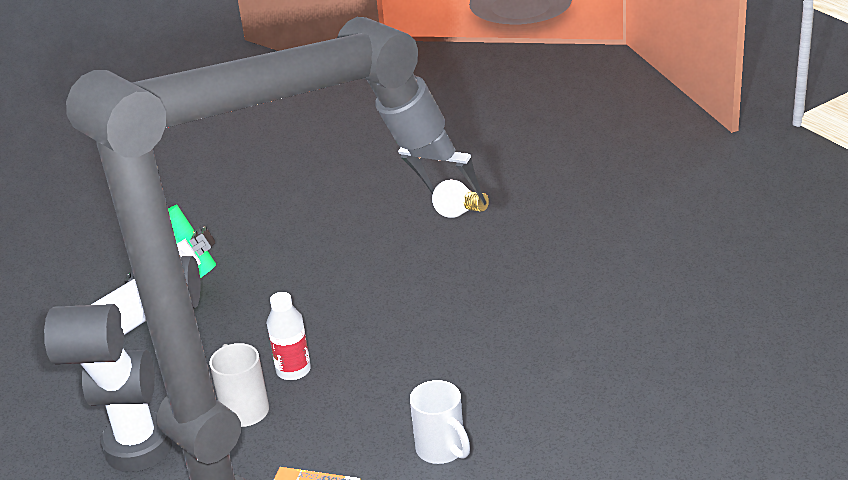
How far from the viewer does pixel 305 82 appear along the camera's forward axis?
1.518 meters

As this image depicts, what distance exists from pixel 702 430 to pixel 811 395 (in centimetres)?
16.8

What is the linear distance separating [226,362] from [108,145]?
1.953 ft

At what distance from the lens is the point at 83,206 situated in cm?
235.3

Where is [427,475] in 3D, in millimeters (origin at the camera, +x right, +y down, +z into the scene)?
(5, 312, 1738)

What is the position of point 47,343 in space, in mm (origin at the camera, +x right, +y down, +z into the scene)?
(-455, 125, 1588)

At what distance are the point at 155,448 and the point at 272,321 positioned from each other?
0.240 metres

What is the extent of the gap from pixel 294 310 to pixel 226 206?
495 millimetres

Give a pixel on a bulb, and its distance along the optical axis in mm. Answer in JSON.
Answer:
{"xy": [456, 199], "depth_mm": 1798}

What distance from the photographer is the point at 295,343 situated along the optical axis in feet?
6.180

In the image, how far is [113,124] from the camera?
4.305 feet

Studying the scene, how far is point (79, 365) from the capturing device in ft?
6.515

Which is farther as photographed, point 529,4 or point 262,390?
point 529,4

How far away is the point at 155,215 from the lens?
1409 mm

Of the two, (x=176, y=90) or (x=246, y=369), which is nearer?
(x=176, y=90)

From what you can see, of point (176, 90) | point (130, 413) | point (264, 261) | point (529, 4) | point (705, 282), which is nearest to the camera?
point (176, 90)

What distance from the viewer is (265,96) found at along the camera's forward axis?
4.848 ft

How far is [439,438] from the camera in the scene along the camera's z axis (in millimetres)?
1727
